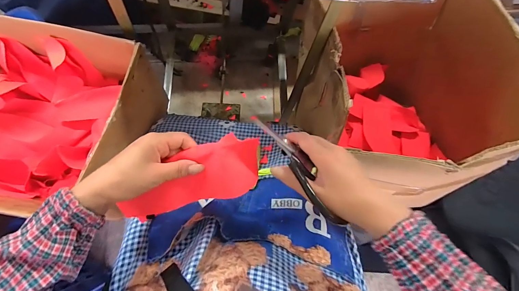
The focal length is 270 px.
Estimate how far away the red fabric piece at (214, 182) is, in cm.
35.7
